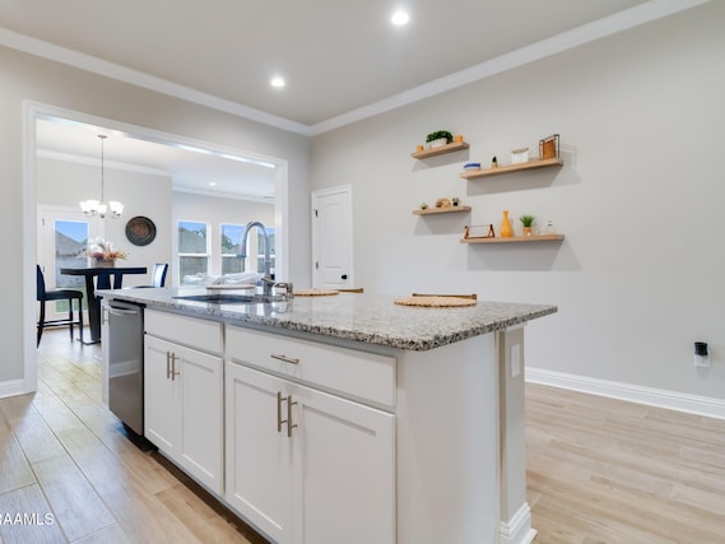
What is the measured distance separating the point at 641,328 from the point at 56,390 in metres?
4.45

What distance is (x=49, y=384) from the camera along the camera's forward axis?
323 centimetres

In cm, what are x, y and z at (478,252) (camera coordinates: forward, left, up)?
(370, -106, 17)

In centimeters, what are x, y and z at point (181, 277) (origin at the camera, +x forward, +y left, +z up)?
(806, 372, -11)

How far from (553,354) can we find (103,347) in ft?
10.9

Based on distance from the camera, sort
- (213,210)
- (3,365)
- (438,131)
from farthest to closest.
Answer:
(213,210)
(438,131)
(3,365)

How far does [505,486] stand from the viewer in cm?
140

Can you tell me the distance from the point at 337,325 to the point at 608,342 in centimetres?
274

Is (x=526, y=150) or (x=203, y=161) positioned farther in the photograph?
(x=203, y=161)

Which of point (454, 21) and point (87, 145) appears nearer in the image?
point (454, 21)

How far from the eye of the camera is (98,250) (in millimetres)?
5043

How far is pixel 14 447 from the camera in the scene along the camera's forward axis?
2.11 m

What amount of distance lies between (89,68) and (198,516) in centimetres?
369

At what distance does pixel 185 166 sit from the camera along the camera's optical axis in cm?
667

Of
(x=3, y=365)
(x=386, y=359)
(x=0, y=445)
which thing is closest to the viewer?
(x=386, y=359)

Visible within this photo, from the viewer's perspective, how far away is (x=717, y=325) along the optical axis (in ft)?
8.77

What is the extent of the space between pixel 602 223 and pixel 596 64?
120cm

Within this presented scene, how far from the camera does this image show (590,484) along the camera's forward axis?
1.85 metres

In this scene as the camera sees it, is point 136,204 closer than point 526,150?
No

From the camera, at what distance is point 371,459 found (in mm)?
1045

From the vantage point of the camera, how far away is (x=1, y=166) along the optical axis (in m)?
2.96

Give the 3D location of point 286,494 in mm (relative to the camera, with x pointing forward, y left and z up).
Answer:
(1273, 246, -716)

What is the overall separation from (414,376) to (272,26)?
118 inches
